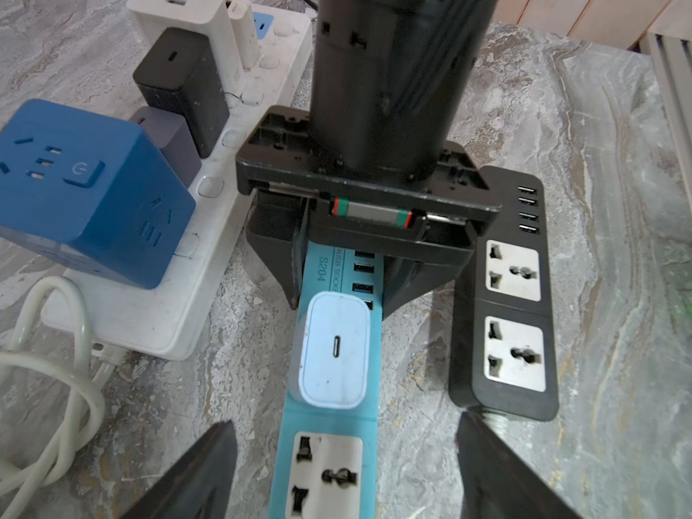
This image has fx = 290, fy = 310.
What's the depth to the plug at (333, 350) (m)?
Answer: 0.130 m.
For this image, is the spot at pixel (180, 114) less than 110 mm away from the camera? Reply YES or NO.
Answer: NO.
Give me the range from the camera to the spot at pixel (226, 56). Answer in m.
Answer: 0.198 m.
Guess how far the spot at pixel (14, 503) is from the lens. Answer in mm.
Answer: 139 mm.
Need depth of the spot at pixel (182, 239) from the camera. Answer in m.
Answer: 0.179 m.
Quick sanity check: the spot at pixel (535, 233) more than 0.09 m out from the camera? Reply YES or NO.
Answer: YES.
